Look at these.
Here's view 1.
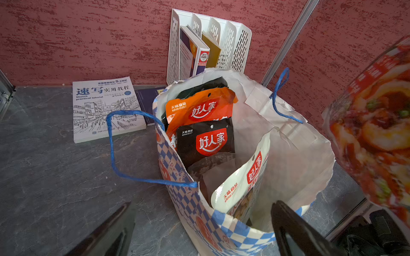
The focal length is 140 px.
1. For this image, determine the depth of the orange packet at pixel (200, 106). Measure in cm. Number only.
28.8
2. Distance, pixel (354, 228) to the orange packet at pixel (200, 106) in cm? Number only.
55.6
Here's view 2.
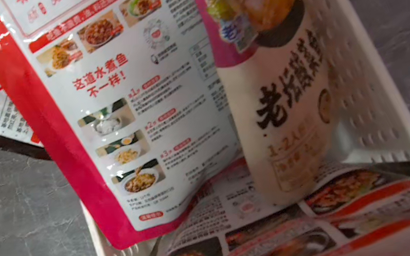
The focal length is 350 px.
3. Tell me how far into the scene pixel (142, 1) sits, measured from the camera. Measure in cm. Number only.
19.5
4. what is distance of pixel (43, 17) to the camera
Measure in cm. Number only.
17.3
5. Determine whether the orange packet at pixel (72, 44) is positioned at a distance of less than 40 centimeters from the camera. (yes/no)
Yes.
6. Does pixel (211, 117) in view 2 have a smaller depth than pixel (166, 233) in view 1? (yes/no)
Yes.
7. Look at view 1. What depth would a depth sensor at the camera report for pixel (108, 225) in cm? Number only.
7.2
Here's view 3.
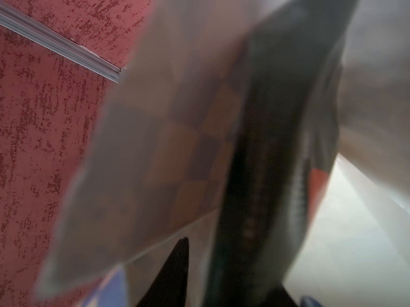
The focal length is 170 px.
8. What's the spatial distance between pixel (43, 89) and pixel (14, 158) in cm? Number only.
16.6
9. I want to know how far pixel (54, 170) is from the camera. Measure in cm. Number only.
43.4
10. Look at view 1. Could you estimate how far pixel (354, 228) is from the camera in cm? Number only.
41.5
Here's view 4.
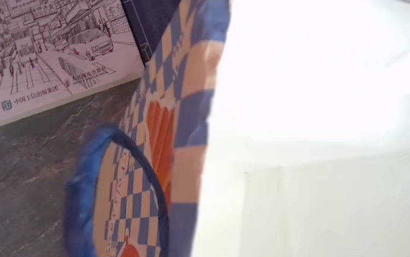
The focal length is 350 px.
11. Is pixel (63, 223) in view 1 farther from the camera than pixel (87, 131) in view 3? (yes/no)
No.
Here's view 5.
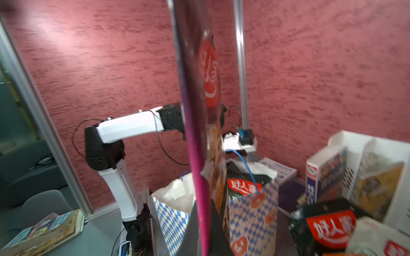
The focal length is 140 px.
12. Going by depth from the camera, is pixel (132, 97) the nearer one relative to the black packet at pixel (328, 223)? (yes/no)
No.
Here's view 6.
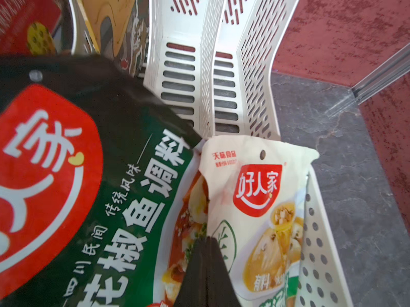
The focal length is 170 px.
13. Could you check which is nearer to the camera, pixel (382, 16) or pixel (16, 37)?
pixel (16, 37)
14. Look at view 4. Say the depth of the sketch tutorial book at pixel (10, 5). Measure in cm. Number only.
35.6
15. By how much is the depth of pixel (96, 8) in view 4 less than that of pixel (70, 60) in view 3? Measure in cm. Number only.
12.7
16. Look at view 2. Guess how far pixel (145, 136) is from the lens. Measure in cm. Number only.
21.8
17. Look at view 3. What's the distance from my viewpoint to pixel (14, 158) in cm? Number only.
38.3
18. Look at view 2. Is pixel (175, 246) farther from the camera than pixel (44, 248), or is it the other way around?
pixel (44, 248)
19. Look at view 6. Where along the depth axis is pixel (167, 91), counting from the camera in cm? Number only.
29.5
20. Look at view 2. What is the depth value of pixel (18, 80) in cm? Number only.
18.0
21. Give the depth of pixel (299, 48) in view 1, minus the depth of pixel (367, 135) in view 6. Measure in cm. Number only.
41.2
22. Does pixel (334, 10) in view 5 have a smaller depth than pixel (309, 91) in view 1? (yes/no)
Yes.
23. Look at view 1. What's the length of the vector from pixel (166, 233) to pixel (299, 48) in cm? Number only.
98.3
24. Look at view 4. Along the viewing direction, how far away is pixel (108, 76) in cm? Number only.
36.0
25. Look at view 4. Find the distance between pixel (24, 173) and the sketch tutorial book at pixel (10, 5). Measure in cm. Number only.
16.2
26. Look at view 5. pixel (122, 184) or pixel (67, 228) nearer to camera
pixel (122, 184)
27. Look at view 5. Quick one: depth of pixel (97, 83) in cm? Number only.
64.6
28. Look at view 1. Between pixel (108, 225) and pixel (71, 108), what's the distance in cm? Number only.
54.9
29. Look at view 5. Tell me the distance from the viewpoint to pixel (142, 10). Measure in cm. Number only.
65.4
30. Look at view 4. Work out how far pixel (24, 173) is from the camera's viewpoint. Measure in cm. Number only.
33.2
